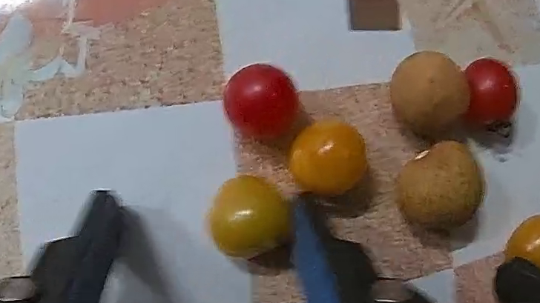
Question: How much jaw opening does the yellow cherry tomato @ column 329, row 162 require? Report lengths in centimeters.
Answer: 2.1 cm

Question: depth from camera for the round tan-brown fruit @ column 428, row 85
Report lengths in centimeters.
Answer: Approximately 11.8 cm.

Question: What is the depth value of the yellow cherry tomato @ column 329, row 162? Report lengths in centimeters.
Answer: It's 11.6 cm away.

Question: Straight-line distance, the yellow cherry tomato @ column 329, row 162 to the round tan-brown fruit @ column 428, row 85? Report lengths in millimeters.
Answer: Just about 36 mm.

